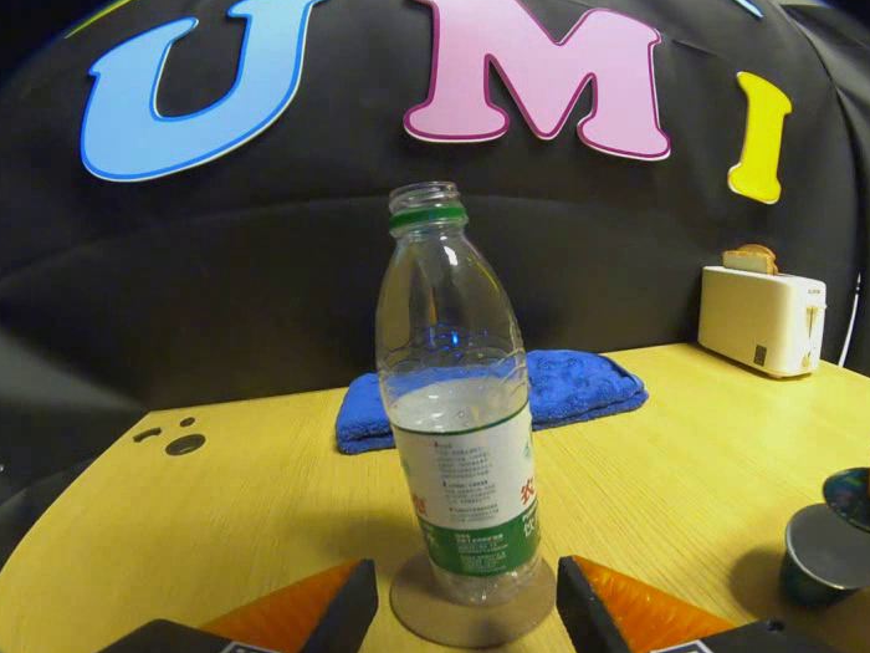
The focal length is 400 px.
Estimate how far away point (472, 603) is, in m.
0.184
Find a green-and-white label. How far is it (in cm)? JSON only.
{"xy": [472, 485], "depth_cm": 15.0}
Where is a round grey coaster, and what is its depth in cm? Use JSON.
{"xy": [470, 618], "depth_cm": 17.8}
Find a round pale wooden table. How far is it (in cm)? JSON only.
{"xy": [705, 475], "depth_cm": 29.5}
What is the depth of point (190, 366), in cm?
42.0
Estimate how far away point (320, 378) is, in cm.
48.8
